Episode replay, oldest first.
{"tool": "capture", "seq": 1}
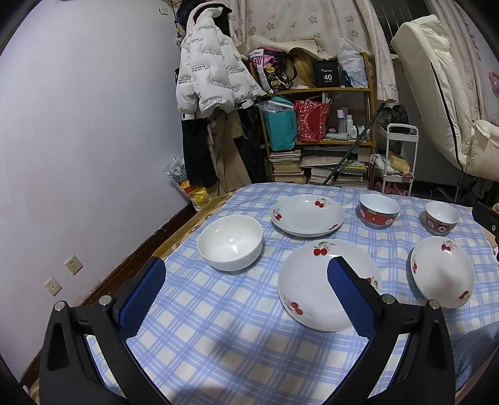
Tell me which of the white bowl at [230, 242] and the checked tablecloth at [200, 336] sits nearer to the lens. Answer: the checked tablecloth
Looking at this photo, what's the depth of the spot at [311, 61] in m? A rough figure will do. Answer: 0.84 m
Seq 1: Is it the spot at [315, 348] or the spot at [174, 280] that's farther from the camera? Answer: the spot at [174, 280]
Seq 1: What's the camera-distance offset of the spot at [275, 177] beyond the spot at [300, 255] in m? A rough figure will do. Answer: 0.92 m
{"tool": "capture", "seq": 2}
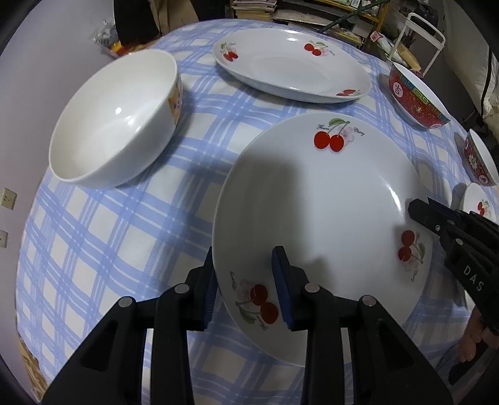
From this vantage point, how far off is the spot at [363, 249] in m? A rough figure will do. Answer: 0.13 m
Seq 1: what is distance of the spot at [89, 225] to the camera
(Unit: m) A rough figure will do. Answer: 0.80 m
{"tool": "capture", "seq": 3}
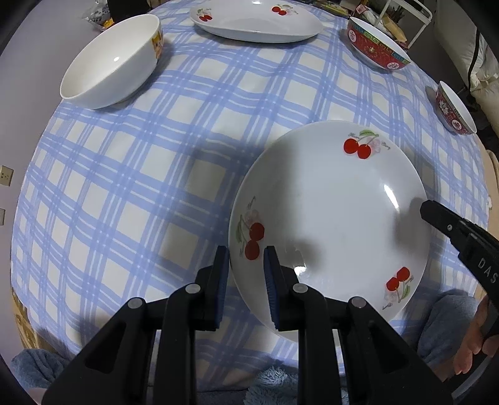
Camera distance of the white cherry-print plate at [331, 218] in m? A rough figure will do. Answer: 0.15 m
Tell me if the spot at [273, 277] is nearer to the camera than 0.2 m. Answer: yes
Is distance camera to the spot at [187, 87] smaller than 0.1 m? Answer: no
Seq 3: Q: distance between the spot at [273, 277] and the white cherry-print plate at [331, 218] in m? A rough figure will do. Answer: 0.08 m
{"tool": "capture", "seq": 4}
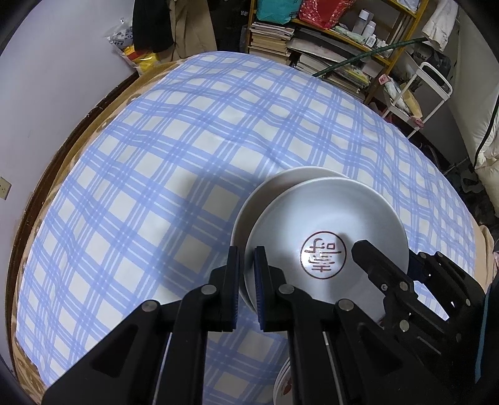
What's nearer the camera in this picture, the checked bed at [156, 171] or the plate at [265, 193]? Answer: the plate
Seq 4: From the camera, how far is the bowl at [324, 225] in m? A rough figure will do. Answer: 0.14 m
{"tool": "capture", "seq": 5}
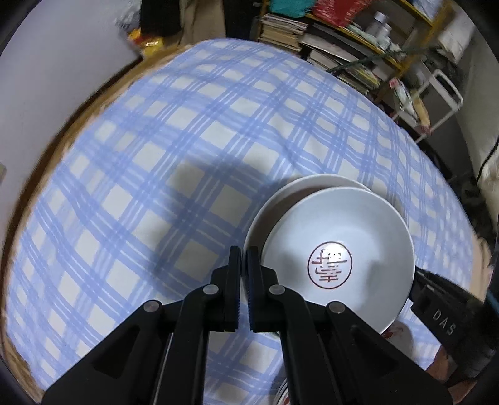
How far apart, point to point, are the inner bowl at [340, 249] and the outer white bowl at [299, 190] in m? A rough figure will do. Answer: 0.07 m
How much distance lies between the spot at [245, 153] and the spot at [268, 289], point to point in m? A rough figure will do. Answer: 0.14 m
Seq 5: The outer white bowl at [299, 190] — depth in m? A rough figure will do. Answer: 0.14 m
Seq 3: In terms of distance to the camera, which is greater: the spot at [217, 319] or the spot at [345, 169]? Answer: the spot at [345, 169]
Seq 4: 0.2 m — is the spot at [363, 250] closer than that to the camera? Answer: yes
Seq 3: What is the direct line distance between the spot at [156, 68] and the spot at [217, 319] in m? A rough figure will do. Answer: 0.25 m
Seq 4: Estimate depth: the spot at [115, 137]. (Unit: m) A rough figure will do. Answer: 0.23 m
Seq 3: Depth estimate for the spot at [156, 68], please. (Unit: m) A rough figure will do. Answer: 0.17 m
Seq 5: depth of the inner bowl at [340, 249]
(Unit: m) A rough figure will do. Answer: 0.15 m
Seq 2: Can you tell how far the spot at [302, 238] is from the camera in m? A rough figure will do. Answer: 0.13 m
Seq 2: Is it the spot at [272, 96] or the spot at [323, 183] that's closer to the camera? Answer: the spot at [323, 183]
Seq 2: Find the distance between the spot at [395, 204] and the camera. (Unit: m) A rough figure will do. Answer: 0.14 m
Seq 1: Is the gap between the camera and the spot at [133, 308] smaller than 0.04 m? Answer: no
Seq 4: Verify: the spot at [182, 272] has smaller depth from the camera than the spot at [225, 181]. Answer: yes
